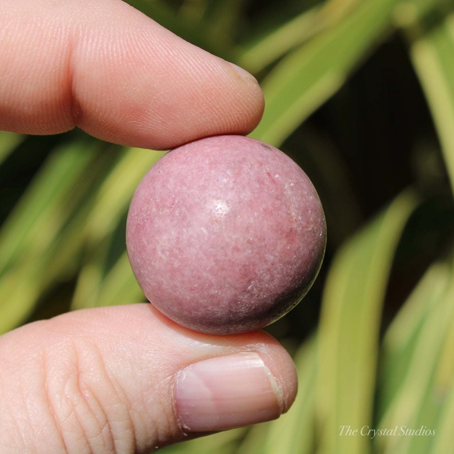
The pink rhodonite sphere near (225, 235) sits 9.2 cm from the camera.
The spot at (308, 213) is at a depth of 9.7 cm.
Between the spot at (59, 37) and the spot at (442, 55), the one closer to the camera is the spot at (59, 37).
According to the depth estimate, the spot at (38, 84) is 11.0 cm from the camera.
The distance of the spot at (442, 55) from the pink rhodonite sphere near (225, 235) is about 6.5 cm.
